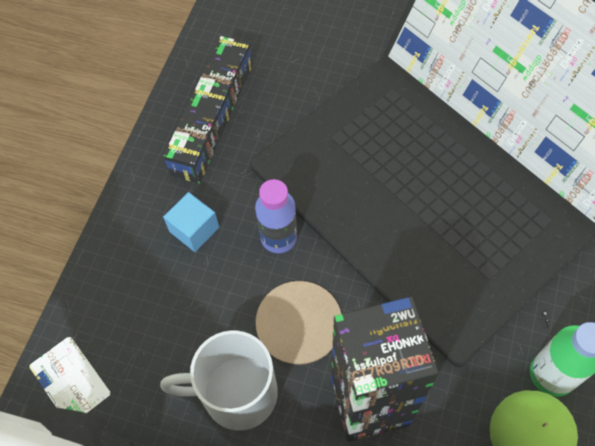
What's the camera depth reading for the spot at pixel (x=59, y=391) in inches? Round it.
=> 31 inches
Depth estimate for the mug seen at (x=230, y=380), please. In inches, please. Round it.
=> 31 inches
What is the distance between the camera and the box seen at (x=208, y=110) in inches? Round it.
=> 36 inches
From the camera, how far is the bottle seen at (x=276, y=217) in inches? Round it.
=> 31 inches
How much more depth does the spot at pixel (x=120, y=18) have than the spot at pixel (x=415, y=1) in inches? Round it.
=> 43 inches
